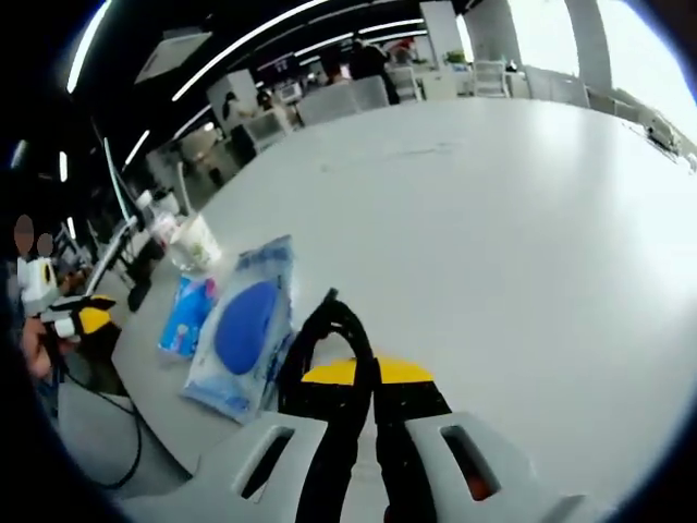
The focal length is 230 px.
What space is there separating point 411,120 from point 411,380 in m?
0.692

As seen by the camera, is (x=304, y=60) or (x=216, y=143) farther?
(x=216, y=143)

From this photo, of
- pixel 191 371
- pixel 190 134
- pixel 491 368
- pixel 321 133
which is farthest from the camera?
pixel 190 134

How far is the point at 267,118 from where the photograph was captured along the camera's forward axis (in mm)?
2123

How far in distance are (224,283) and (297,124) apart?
2989mm

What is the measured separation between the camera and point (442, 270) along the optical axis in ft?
0.680

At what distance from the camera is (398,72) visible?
6.736 ft

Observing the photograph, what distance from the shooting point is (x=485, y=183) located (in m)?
0.282

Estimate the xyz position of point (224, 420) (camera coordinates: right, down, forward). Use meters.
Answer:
(-0.129, 0.158, 0.149)

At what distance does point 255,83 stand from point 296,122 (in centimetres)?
178.0

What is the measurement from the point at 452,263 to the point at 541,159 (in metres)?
0.306

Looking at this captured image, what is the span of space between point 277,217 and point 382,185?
187 mm

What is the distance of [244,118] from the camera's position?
256.1 centimetres

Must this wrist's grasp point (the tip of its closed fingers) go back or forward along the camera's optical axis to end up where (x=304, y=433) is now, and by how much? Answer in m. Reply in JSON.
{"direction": "back", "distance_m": 0.077}

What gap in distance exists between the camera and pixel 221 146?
320.8 cm

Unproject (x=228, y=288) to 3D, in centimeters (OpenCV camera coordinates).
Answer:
(-17.7, 4.5, 27.1)

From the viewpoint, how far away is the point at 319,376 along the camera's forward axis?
0.084m

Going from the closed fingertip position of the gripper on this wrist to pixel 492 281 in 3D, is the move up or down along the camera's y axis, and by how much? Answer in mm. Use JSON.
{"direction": "up", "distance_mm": 31}

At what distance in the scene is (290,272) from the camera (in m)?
0.247

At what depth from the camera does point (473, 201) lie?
264 millimetres

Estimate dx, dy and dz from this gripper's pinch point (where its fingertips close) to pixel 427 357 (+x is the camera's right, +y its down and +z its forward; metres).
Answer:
(0.039, 0.022, 0.028)

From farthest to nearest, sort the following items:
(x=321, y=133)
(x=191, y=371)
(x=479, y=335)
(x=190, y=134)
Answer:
(x=190, y=134) → (x=321, y=133) → (x=191, y=371) → (x=479, y=335)

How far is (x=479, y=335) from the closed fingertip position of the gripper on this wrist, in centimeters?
8.6

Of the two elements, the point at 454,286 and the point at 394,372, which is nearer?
the point at 394,372

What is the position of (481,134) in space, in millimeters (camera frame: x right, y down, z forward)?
(270, -266, 408)

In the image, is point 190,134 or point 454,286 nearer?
point 454,286

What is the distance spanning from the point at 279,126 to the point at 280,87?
3.837 ft
